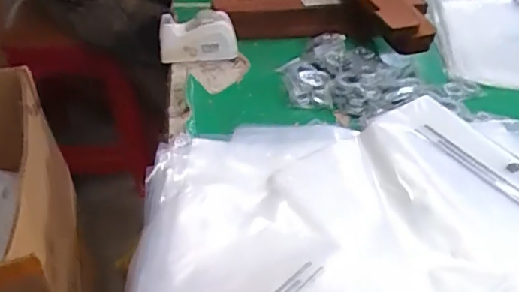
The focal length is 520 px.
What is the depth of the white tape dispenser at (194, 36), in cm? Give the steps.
Endpoints: (159, 37), (236, 37)
Real size ≈ 11.9 cm
Size in the image = 236 − 159 = 77 px
Distance from the camera = focal length × real size ÷ size in the image = 520 × 11.9 ÷ 77 = 80.4 cm
